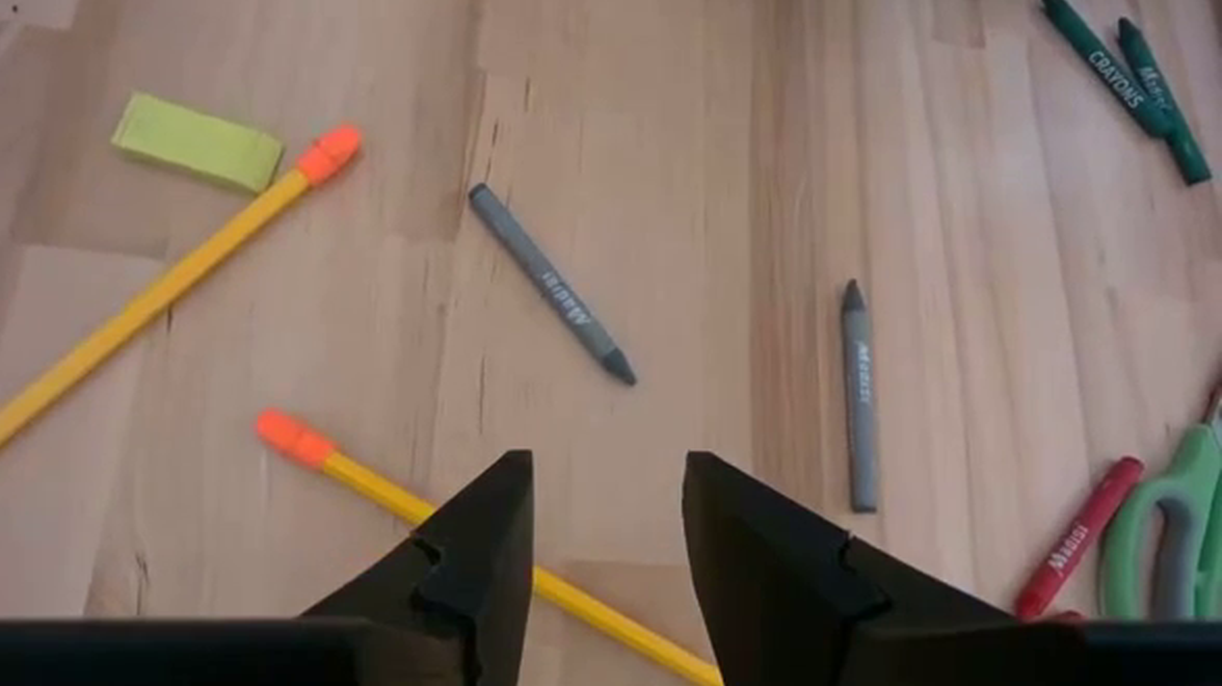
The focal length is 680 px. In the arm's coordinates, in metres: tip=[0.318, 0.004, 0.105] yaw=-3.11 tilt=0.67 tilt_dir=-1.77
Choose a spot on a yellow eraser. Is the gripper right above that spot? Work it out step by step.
Yellow eraser: pixel (198, 142)
Going straight down, the gripper lands at: (520, 523)
Gap right in the image ≈ -0.111 m
Gap up in the image ≈ 0.120 m
Image right, in the arm's axes = (cos(yaw), sin(yaw)) = (cos(-3.11), sin(-3.11)) = (-1.000, -0.032)
Image up, in the arm's axes = (-sin(yaw), cos(yaw)) = (0.032, -1.000)
Move = gap right × image right + gap up × image up = -0.111 × (-1.000, -0.032) + 0.120 × (0.032, -1.000) = (0.115, -0.116) m
New position = tip + move = (0.318, 0.004) + (0.115, -0.116) = (0.433, -0.112) m
Distance to move = √(0.115² + (-0.116)²) = 0.163 m
Lined up (within 0.02 m)? 0.163 ≥ 0.02, so no
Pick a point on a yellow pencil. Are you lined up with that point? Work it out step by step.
Yellow pencil: pixel (383, 491)
Going straight down, the gripper lands at: (520, 523)
Gap right in the image ≈ -0.043 m
Gap up in the image ≈ 0.008 m
Image right, in the arm's axes = (cos(yaw), sin(yaw)) = (cos(-3.11), sin(-3.11)) = (-1.000, -0.032)
Image up, in the arm's axes = (-sin(yaw), cos(yaw)) = (0.032, -1.000)
Move = gap right × image right + gap up × image up = -0.043 × (-1.000, -0.032) + 0.008 × (0.032, -1.000) = (0.043, -0.007) m
New position = tip + move = (0.318, 0.004) + (0.043, -0.007) = (0.361, -0.003) m
Distance to move = √(0.043² + (-0.007)²) = 0.044 m
Lined up (within 0.02 m)? 0.044 ≥ 0.02, so no
